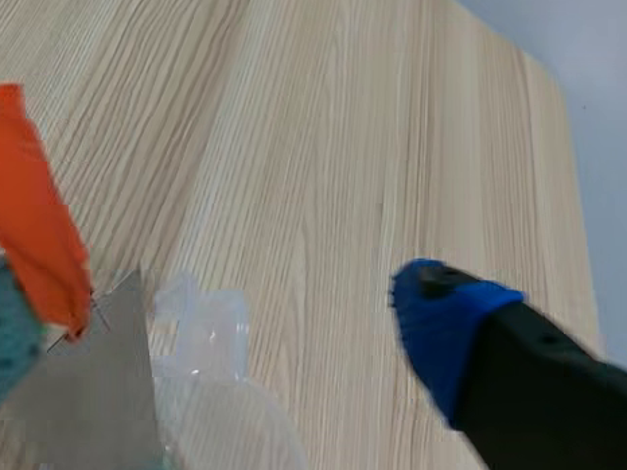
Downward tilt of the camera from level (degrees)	48
